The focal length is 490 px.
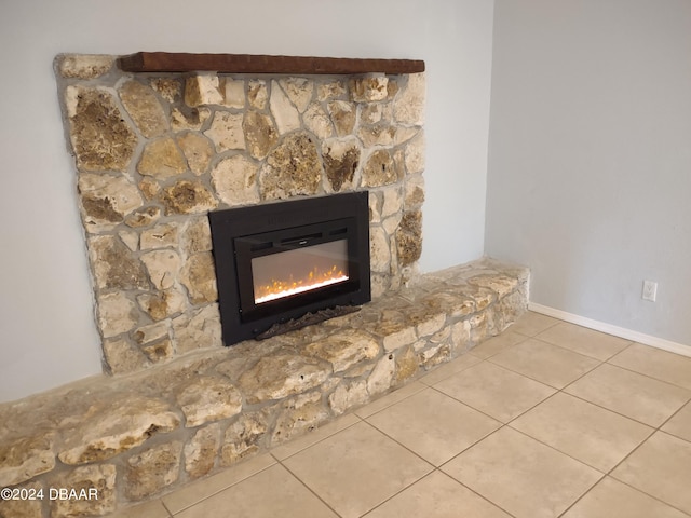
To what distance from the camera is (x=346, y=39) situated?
97.2 inches

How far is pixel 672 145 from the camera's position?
8.29 feet

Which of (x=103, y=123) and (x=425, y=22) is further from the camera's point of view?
(x=425, y=22)

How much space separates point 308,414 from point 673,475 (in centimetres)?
143

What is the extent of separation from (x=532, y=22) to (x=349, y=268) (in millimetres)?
1869

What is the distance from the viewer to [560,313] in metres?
3.21

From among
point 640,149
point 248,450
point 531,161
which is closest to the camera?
point 248,450

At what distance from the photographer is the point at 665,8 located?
243 centimetres

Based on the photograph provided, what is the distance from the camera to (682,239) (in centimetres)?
258

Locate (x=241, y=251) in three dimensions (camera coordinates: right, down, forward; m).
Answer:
(-0.48, -0.03, 2.26)

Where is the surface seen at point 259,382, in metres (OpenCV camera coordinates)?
(-0.35, 0.51, 2.03)

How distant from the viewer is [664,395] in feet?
7.80

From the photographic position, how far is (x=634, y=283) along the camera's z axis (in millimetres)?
2822

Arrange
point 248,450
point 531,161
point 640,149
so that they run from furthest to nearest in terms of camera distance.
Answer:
point 531,161
point 640,149
point 248,450

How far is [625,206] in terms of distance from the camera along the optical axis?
9.05 feet

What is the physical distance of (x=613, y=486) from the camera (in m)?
1.81

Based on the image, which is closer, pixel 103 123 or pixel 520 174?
pixel 103 123

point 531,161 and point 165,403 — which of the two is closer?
point 165,403

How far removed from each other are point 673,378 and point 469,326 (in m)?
1.04

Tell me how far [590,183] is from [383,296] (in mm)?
1376

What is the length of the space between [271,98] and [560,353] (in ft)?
6.84

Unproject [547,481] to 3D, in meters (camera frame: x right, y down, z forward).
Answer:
(0.75, 0.83, 1.84)

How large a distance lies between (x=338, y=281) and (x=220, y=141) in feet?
3.25
